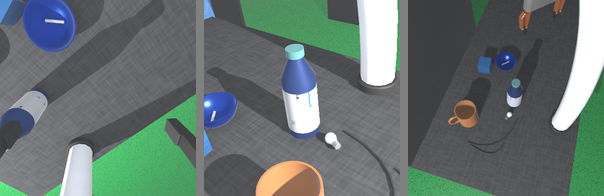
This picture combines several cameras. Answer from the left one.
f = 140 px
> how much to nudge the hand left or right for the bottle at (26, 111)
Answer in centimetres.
left 13.6 centimetres
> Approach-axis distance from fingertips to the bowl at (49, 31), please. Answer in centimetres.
25.8 centimetres
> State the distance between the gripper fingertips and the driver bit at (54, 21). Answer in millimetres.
277 millimetres
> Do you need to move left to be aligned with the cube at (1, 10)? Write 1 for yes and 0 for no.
1
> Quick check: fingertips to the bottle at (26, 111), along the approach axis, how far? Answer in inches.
6.2 inches
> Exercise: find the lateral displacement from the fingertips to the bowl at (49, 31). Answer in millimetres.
left 97 millimetres
